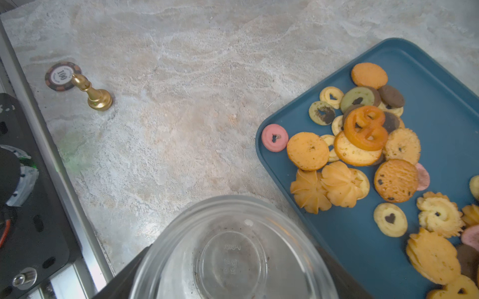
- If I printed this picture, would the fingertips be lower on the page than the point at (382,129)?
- Yes.
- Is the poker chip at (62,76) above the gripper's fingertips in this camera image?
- Yes.
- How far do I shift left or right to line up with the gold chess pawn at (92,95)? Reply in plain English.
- Best guess: 0.161 metres left.
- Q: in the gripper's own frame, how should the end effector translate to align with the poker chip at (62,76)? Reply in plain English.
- About 0.219 metres left and 0.080 metres up.
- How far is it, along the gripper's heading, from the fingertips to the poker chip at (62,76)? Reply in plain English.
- 0.173 metres more.
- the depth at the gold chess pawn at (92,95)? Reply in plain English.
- That's 0.192 metres.
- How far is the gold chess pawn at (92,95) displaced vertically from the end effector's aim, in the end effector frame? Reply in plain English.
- Nudge it 0.063 metres up.
